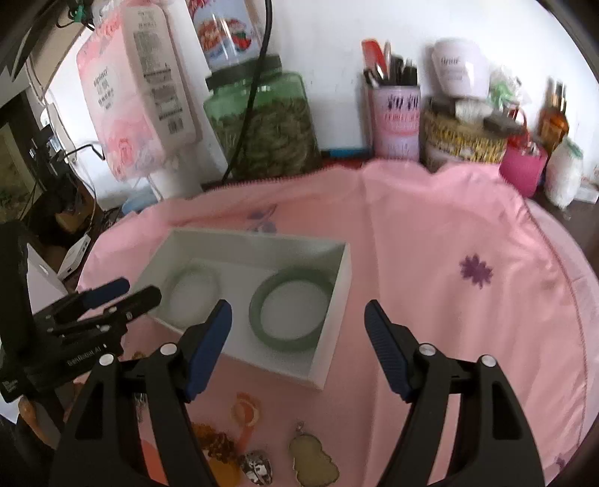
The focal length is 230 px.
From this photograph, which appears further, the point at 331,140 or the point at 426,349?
the point at 331,140

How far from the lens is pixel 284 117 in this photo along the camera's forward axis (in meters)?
0.204

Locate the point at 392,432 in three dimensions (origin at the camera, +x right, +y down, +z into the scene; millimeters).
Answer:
(60, 117, 99)

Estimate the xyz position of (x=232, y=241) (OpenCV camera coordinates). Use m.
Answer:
(-0.058, -0.004, 0.201)

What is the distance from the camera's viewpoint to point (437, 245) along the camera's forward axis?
18.4cm

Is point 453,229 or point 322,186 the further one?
point 322,186

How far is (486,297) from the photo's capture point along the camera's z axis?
0.137 meters

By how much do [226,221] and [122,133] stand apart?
0.640 ft

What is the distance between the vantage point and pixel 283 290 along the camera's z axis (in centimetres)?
19.2

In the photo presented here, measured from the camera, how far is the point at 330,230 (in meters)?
0.228

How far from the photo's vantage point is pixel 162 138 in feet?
0.728

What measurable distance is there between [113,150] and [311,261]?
0.310 metres

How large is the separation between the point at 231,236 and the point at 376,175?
171 mm

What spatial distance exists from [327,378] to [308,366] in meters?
0.016

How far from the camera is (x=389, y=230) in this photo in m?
0.209

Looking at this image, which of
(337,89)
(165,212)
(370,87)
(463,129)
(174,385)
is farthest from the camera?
(165,212)

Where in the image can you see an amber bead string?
(217, 442)

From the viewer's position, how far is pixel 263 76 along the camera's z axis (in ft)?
0.580
